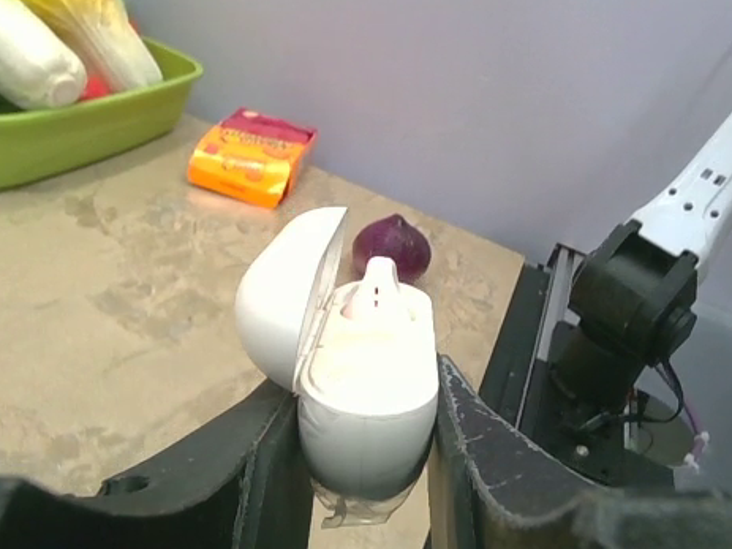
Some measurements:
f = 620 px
Depth estimate for the whitish earbud at column 372, row 293, please. I need it in cm. Format: JSON
=> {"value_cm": 12.7}
Kindly provide the distance between the point at column 576, row 98 and the case at column 364, row 375. I need it in cm. Format: JSON
=> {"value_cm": 66.6}
Compute the norm of the vector from the whitish earbud at column 372, row 293 to the point at column 427, row 100. I need it in cm. Format: JSON
=> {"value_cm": 66.1}
Say the depth of the case at column 364, row 375. I need it in cm. Format: JSON
=> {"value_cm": 10.5}
Is the point at column 527, row 27 farther from the camera than the point at column 225, row 510, or is it the other way around? Format: JSON
=> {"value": "point at column 527, row 27"}
Is the point at column 516, row 396 nearer the camera than the point at column 500, row 174, or is it the reverse? Format: JSON
=> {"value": "point at column 516, row 396"}
Work out how far the point at column 576, row 98 is from the camera's viewpoint. I need it in cm. Format: JSON
=> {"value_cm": 68.6}
what depth is the point at column 383, row 100 at
I need it in cm. Format: JSON
=> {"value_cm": 76.7}
